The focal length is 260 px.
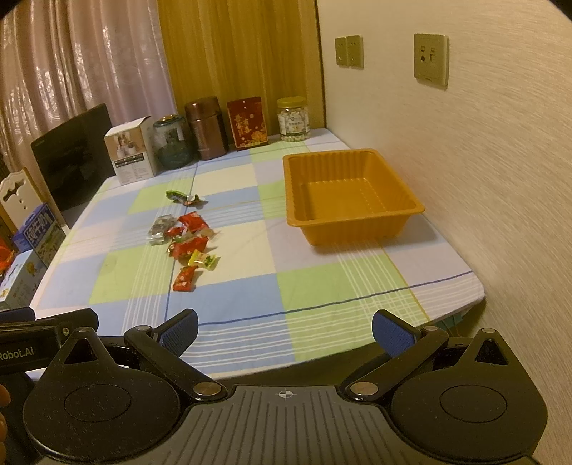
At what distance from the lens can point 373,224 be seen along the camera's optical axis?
387 millimetres

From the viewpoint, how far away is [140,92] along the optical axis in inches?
51.87

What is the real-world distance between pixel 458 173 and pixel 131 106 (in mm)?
1786

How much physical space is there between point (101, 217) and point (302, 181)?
554 millimetres

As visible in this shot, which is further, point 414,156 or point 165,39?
point 165,39

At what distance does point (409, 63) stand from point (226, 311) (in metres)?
0.51

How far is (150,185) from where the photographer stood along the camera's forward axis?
71.4 centimetres

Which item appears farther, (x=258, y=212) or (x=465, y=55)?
(x=258, y=212)

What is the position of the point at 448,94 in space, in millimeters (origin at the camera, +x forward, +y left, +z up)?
(298, -247, 231)

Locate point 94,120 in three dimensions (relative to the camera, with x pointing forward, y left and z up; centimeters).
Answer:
(82.1, 79.8, 53.6)

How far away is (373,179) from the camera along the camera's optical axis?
550mm

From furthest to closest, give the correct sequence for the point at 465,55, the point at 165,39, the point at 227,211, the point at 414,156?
the point at 165,39, the point at 227,211, the point at 414,156, the point at 465,55

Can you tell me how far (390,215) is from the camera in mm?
366

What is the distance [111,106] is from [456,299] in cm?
197.3

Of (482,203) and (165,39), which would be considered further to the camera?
(165,39)

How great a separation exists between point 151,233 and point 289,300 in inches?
12.52

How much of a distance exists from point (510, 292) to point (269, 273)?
35.9 cm

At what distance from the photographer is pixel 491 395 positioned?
0.143ft

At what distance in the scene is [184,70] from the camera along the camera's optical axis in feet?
2.22

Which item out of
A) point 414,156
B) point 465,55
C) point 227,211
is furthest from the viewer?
point 227,211

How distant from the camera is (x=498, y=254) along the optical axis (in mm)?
285

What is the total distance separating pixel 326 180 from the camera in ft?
1.93

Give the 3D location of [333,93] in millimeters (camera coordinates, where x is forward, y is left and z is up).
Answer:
(749, -159, 497)
